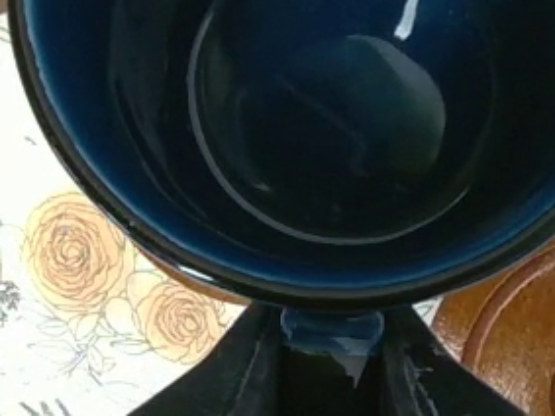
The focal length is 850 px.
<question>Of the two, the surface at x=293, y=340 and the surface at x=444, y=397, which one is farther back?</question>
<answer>The surface at x=293, y=340 is the farther one.</answer>
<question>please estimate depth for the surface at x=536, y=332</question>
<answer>Estimated at 22.3 cm.</answer>
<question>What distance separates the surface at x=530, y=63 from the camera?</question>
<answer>About 14.1 cm from the camera.</answer>
